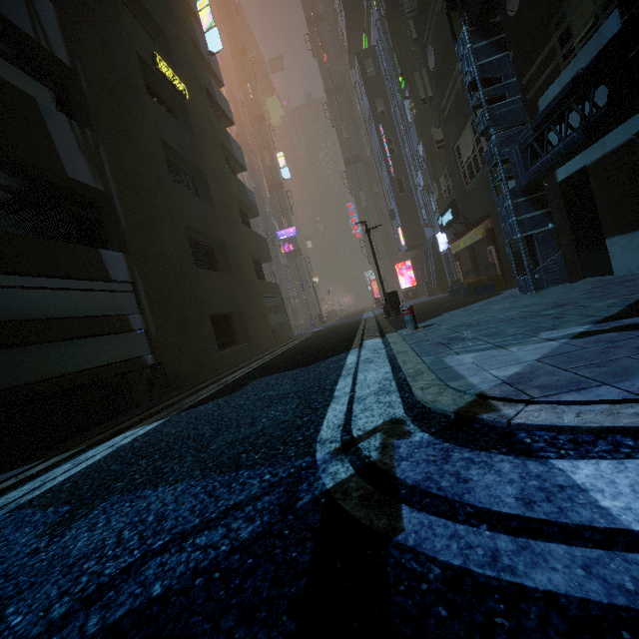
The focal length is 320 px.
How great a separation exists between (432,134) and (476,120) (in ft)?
36.9

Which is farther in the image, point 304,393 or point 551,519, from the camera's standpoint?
point 304,393

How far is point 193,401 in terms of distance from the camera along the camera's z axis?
586 centimetres

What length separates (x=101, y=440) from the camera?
470 centimetres

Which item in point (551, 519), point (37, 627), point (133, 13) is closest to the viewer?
point (551, 519)

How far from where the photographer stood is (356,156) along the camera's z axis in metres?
40.1

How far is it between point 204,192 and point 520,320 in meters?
13.1

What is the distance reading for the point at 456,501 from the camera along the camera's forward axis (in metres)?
1.38

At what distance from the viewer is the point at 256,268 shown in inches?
729

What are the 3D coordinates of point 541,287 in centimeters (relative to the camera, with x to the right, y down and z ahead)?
(541, -79, 778)

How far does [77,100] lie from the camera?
25.4ft

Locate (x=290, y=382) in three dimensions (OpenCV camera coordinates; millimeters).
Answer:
(-474, 1019, 5137)

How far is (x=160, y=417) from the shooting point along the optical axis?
5176 mm

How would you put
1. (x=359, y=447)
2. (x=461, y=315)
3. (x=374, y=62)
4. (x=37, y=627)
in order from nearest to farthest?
(x=37, y=627)
(x=359, y=447)
(x=461, y=315)
(x=374, y=62)

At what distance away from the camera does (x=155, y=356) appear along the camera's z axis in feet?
25.3

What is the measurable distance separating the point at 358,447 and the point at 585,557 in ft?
4.26

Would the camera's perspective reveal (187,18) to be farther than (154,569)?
Yes

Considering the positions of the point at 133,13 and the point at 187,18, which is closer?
the point at 133,13

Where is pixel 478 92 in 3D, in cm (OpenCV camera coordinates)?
(386, -551, 775)

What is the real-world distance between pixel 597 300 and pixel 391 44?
71.1 feet

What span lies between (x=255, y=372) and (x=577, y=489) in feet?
22.5

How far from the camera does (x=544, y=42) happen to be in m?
8.21

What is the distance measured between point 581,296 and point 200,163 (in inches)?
543
